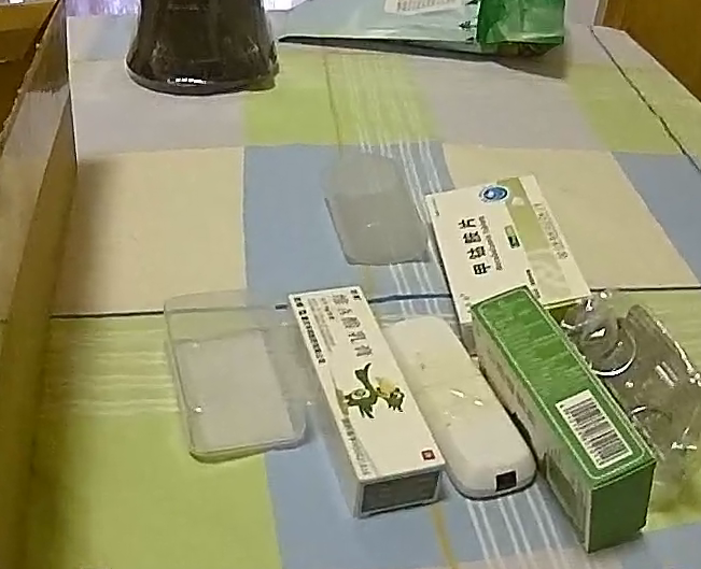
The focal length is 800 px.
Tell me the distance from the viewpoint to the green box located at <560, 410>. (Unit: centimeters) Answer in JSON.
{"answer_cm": 31.6}
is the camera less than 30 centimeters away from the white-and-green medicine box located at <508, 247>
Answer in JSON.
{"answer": false}
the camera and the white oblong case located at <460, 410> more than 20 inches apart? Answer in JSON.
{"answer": false}
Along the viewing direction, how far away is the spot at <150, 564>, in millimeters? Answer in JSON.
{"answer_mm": 304}
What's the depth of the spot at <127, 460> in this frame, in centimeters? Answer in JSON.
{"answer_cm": 34.6}
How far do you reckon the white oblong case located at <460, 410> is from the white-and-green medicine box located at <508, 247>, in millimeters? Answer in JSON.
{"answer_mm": 116}
